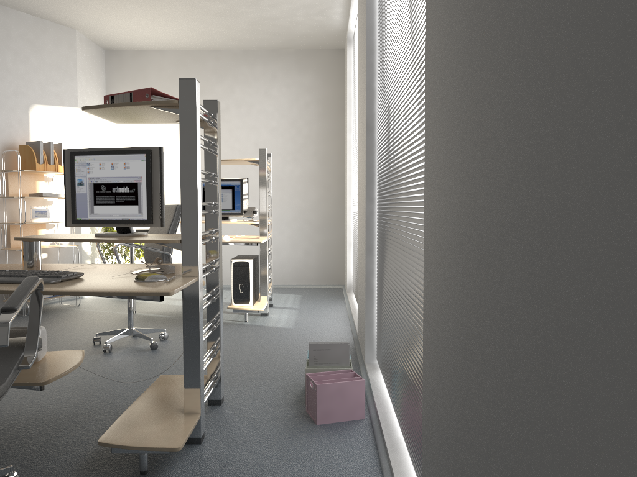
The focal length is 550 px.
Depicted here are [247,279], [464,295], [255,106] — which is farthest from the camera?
[255,106]

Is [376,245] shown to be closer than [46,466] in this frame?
No

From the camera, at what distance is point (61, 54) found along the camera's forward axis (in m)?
5.95

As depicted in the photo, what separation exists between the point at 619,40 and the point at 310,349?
2.55 metres

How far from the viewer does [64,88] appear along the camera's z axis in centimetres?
599

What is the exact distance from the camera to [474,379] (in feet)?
3.02

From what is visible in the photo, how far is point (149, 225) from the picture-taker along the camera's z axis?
8.47 ft

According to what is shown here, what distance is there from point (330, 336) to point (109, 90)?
4.58 metres

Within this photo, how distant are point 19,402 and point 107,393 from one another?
1.42 feet

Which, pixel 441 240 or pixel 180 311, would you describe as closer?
pixel 441 240

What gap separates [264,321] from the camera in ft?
16.2

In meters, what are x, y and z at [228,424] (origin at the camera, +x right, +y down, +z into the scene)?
(-0.42, 0.88, 2.60)

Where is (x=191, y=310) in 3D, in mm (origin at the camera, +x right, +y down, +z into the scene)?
(-543, 309, 2353)

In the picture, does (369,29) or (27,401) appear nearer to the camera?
(27,401)

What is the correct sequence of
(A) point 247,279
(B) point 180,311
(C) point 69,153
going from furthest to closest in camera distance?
(B) point 180,311, (A) point 247,279, (C) point 69,153

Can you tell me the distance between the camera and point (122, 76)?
692 cm

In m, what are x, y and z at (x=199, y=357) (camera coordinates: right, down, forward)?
(-0.51, 0.51, 2.36)

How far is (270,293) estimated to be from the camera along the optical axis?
564 cm

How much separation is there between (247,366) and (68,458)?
4.63 ft

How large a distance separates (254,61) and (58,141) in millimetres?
2502

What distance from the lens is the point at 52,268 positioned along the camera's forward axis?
2687 millimetres

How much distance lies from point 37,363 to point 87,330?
2.06 meters

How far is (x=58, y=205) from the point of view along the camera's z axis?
5.96 meters
